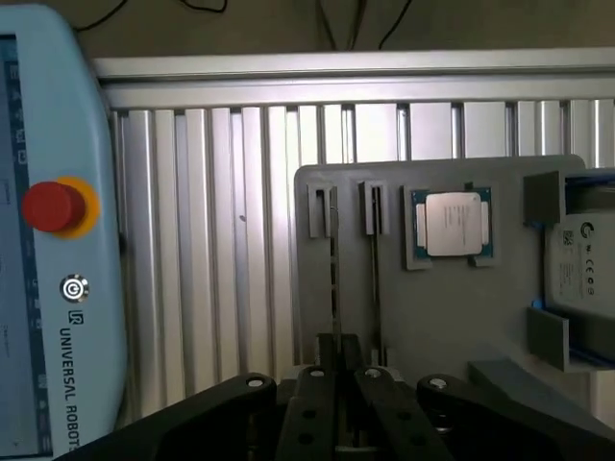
Depth estimate for the surface at (x=168, y=45), please. Round it.
Answer:
43 inches.
What's the distance from my viewpoint to the surface at (x=123, y=279)? Round it.
Answer:
11 inches.
ok so the surface at (x=359, y=159) and the surface at (x=559, y=45), which one is further away from the camera in this shot
Answer:
The surface at (x=559, y=45).
